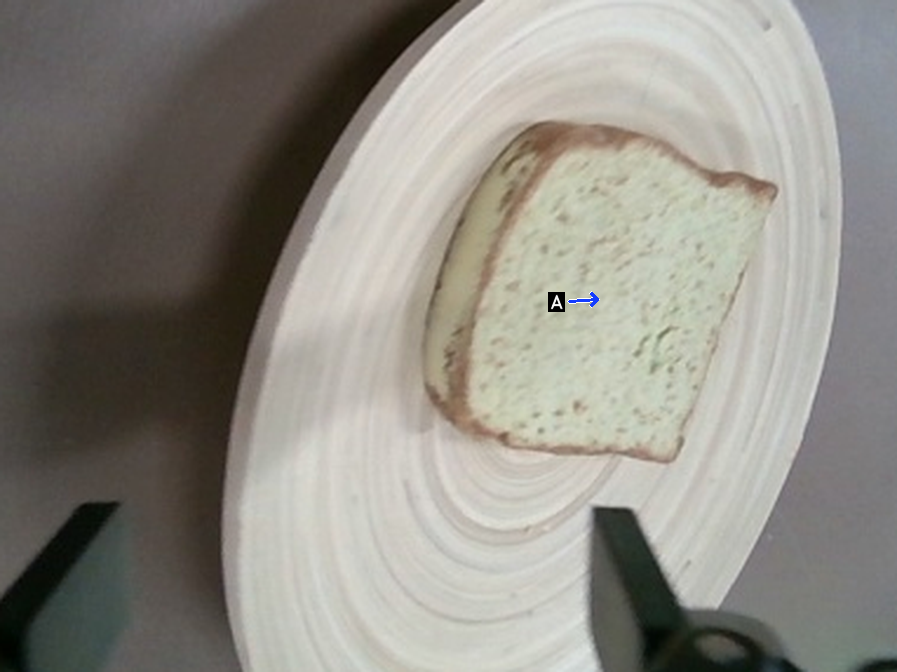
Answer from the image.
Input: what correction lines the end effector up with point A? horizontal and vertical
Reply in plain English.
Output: 7.0 cm to the right and 2.6 cm up to line up with point A.
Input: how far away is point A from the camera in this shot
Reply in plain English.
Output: Its depth is about 29.9 cm.
